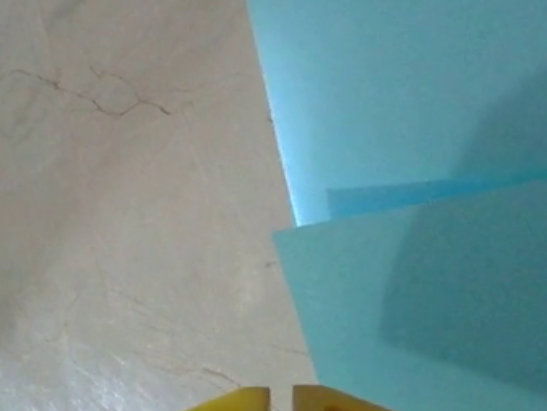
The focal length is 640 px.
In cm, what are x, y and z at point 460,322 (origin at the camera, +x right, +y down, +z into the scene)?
(3.3, 2.1, 11.5)

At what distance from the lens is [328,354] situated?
5.36 inches

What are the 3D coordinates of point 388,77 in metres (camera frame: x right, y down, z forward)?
(0.022, -0.024, 0.119)

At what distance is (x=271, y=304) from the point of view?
146 mm

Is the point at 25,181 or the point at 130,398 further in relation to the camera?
the point at 25,181

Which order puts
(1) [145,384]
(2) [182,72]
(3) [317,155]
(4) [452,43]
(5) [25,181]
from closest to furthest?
(4) [452,43], (3) [317,155], (2) [182,72], (1) [145,384], (5) [25,181]

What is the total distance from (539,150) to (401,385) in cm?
5.2

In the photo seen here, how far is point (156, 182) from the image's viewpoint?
0.545ft

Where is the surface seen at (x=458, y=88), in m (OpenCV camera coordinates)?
(0.032, -0.020, 0.110)

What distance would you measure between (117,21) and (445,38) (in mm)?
94

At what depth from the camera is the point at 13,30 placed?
0.202 m

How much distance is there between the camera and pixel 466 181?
4.39 inches

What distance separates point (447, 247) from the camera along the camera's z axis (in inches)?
4.52

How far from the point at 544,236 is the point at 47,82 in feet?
0.493

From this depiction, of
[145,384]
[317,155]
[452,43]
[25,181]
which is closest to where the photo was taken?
[452,43]

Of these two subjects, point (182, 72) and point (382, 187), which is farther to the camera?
point (182, 72)

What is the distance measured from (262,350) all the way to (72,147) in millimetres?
86

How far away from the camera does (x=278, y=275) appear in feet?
0.471

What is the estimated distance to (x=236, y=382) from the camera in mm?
157

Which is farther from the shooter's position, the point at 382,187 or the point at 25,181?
the point at 25,181

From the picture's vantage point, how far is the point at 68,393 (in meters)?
0.210

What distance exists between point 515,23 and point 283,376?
90mm
